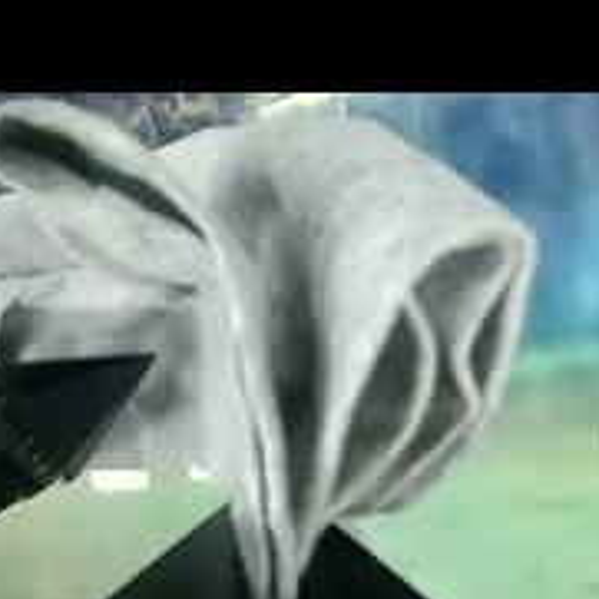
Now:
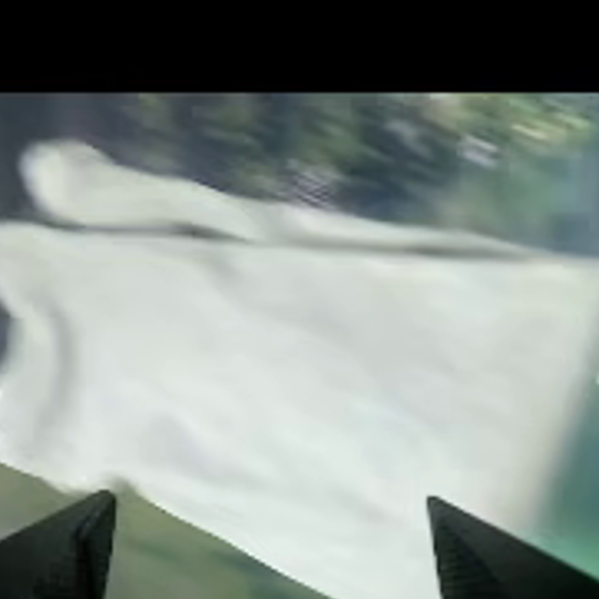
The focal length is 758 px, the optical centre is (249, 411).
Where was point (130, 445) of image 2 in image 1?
out of view
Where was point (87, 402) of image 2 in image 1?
out of view
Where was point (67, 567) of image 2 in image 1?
on the gripper
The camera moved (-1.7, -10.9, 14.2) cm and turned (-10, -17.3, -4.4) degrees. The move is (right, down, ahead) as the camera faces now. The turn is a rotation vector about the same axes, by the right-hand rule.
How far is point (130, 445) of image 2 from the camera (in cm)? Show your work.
Match in image 1: out of view, so can't triangulate
Depth by eye: about 38.7 cm
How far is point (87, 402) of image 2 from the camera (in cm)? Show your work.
Match in image 1: out of view, so can't triangulate
Depth by eye: about 38.9 cm
